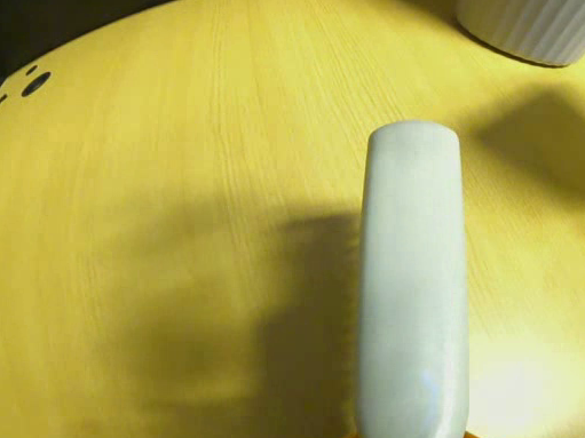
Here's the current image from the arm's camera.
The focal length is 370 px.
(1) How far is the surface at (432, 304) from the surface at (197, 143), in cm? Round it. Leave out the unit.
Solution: 24
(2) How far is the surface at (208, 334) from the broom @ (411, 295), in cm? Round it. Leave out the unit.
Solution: 16
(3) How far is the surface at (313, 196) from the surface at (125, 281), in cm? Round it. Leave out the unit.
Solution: 15
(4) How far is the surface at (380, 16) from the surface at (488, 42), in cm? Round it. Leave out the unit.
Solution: 13
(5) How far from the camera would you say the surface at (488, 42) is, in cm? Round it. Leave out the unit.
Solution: 29
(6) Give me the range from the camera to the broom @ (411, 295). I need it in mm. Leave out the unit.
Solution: 96
